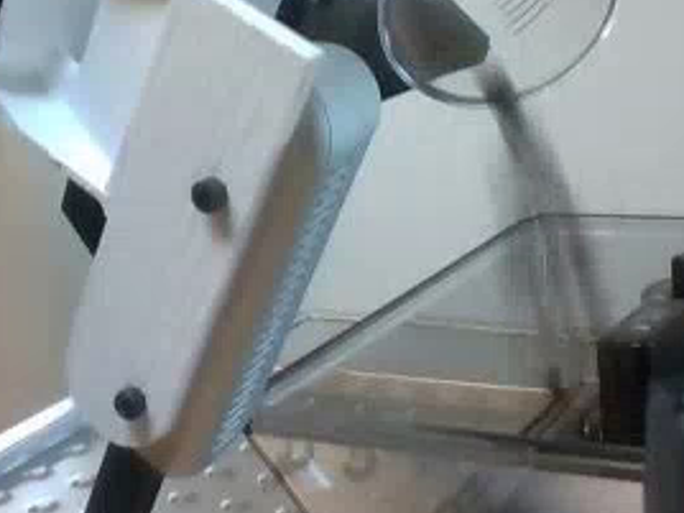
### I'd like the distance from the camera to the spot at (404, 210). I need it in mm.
approximately 1267 millimeters

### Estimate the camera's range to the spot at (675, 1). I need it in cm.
approximately 111.3 centimeters

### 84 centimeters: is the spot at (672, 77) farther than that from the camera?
yes

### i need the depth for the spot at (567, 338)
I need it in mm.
approximately 436 millimeters

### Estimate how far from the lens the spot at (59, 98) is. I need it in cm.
approximately 26.5 centimeters

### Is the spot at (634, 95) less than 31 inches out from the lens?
no

